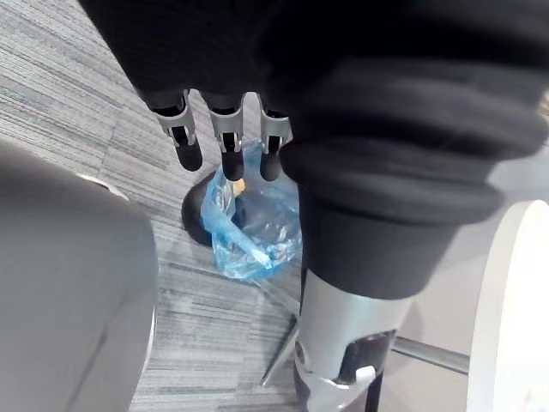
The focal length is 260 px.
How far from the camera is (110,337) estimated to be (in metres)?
0.159

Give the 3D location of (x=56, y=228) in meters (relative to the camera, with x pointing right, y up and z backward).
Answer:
(-0.114, -0.007, -0.131)

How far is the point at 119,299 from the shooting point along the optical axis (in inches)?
6.51

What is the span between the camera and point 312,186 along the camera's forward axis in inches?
2.72

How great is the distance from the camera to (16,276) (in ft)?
0.369

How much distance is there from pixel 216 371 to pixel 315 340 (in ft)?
2.286

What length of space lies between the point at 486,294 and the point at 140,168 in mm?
626

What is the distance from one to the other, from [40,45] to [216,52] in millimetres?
643

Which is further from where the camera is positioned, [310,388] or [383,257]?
[310,388]

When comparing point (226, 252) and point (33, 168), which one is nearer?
point (33, 168)

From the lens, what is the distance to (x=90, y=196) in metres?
0.162

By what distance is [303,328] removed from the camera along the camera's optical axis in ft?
0.314

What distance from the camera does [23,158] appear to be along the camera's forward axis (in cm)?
14.6

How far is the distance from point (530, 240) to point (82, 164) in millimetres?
699

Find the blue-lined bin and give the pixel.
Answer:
(250, 231)

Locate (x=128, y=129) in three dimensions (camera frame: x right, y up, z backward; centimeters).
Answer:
(-32.3, 18.1, -54.9)

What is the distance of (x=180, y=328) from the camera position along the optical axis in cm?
61.2

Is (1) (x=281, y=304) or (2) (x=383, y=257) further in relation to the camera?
(1) (x=281, y=304)
